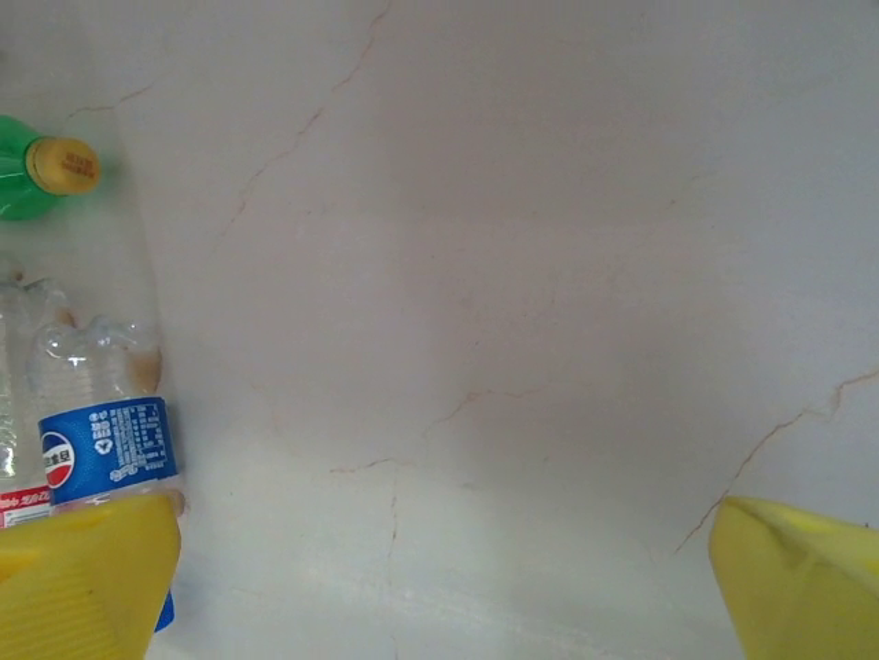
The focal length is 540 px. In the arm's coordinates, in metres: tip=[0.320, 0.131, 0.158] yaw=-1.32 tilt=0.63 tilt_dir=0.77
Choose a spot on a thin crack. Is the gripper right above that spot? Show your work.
Thin crack: at (834, 402)
Where the gripper would land: (556, 432)
Error right in the picture ≈ 0.100 m
Error up in the picture ≈ 0.015 m
Picture right, in the arm's axes = (cos(yaw), sin(yaw)) = (cos(-1.32), sin(-1.32)) = (0.248, -0.969)
Picture up, in the arm's axes = (-sin(yaw), cos(yaw)) = (0.969, 0.248)
Move = error right × picture right + error up × picture up = 0.100 × (0.248, -0.969) + 0.015 × (0.969, 0.248) = (0.039, -0.093) m
Target = tip + move = (0.320, 0.131) + (0.039, -0.093) = (0.359, 0.038) m
Length of the move = √(0.039² + (-0.093)²) = 0.101 m
Lined up (within 0.02 m)? 0.101 ≥ 0.02, so no
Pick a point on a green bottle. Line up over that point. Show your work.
Green bottle: at (44, 171)
Where the gripper would land: (556, 432)
Error right in the picture ≈ -0.265 m
Error up in the picture ≈ 0.131 m
Picture right, in the arm's axes = (cos(yaw), sin(yaw)) = (cos(-1.32), sin(-1.32)) = (0.248, -0.969)
Picture up, in the arm's axes = (-sin(yaw), cos(yaw)) = (0.969, 0.248)
Move = error right × picture right + error up × picture up = -0.265 × (0.248, -0.969) + 0.131 × (0.969, 0.248) = (0.061, 0.289) m
Target = tip + move = (0.320, 0.131) + (0.061, 0.289) = (0.381, 0.420) m
Length of the move = √(0.061² + 0.289²) = 0.295 m
Lined up before moving (within 0.02 m)? 0.295 ≥ 0.02, so no
